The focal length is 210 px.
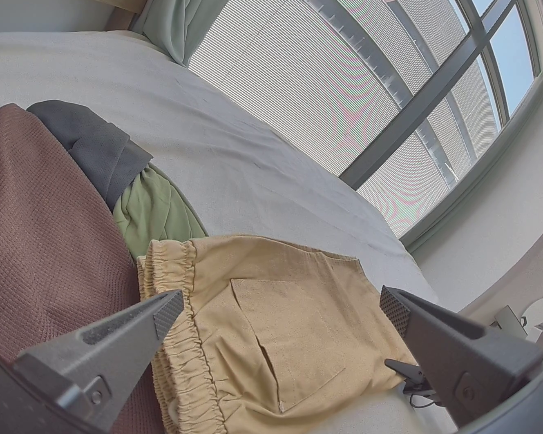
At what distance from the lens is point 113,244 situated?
0.476 feet

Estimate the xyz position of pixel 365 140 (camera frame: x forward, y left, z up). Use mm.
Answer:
(1358, -675, 535)

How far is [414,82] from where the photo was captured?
1.10 m

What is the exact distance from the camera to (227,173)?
0.40 meters

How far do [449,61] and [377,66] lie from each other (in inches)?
26.00

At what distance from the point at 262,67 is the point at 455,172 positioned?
189.6cm

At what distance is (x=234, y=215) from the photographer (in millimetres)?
330

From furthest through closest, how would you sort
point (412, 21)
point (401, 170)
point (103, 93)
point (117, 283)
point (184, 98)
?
point (401, 170), point (412, 21), point (184, 98), point (103, 93), point (117, 283)

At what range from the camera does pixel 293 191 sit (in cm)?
58.4

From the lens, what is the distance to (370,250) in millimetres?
682

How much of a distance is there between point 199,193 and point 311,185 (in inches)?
21.10

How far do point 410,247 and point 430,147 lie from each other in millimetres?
1011

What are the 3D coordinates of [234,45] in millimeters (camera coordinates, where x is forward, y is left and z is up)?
(820, 190, 830)

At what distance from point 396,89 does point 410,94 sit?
5.89 inches

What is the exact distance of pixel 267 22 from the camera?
765 mm

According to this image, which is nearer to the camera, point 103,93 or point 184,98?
point 103,93

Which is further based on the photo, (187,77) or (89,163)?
(187,77)

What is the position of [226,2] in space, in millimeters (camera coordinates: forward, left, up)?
(627, 210, 923)

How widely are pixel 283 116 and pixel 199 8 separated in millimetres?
717

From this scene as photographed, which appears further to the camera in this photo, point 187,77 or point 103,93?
point 187,77

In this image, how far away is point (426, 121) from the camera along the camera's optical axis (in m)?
1.18

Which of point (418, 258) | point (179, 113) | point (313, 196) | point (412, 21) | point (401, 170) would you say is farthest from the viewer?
point (418, 258)

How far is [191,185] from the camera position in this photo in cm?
30.6
